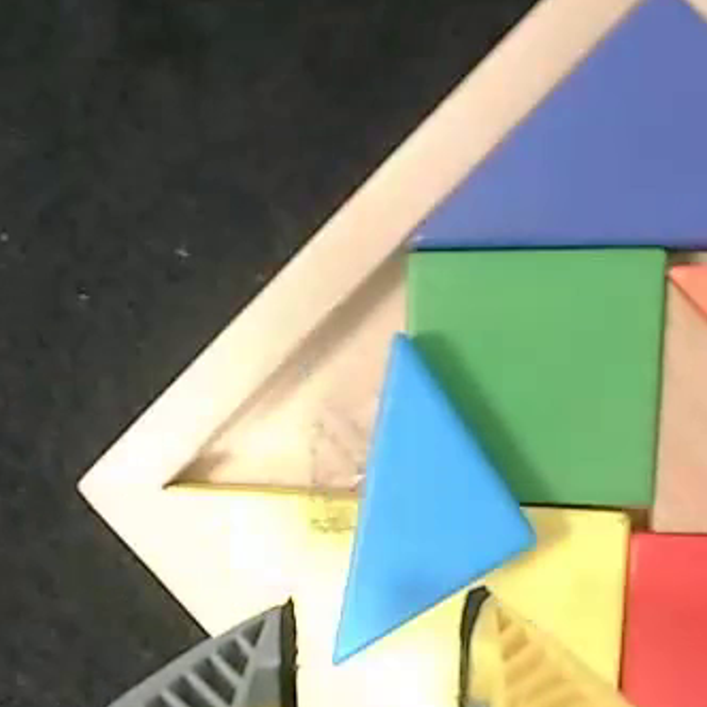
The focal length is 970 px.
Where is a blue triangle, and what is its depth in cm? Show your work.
Location: (422, 499)
Edge pixels: (361, 497), (529, 526)
Size in the image = sqrt((529 - 361)^2 + (526 - 497)^2) = 170 px
Physical size: about 2.4 cm
Distance = focal length * physical size / size in the image = 970 * 2.4 / 170 = 13.7 cm
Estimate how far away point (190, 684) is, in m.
0.110
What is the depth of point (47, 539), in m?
0.162
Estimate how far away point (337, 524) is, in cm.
14.6
